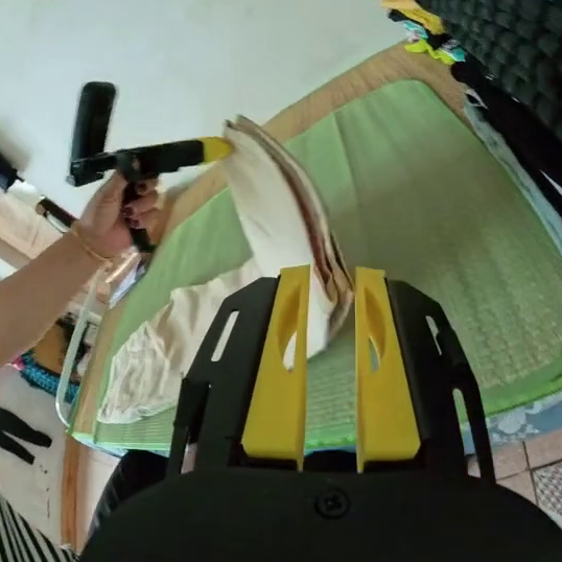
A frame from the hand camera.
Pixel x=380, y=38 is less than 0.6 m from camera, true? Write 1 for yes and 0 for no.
0
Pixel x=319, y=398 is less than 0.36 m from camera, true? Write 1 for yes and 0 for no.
0
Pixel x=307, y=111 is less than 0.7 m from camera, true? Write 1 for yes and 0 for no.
0
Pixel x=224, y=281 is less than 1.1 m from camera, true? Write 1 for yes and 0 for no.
1
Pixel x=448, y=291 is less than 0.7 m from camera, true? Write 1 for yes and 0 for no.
1
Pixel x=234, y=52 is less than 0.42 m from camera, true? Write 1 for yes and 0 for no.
0
